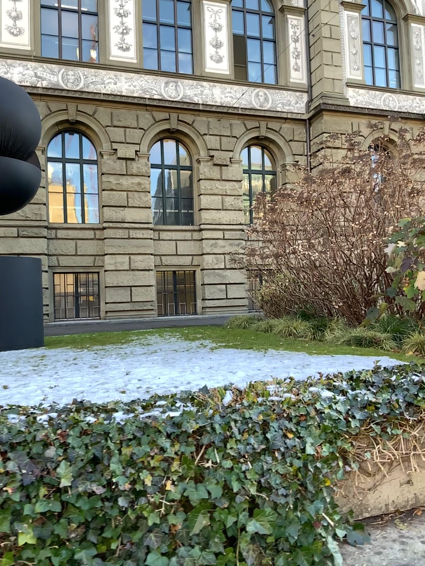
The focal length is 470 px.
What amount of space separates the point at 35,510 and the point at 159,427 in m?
0.54

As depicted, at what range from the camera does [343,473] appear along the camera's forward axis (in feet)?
6.89

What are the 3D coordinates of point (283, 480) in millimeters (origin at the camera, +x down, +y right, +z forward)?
(791, 279, 1828)

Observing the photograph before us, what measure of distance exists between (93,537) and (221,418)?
2.16 feet

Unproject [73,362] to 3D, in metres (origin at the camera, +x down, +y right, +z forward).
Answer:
(0.84, -1.35, 4.58)

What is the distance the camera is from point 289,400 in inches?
86.2

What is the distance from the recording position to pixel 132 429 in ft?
6.15

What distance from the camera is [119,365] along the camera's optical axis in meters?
4.27

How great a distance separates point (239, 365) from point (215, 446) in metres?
2.30

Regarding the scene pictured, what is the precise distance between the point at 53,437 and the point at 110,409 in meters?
0.32

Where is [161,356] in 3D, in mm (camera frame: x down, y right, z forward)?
(817, -515, 4840)

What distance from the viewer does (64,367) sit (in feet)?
14.0

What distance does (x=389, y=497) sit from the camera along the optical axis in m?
2.25

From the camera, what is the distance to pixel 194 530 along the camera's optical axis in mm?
1722

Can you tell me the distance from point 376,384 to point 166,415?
113 cm

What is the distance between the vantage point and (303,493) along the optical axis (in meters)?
1.84

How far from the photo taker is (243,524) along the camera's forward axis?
172cm
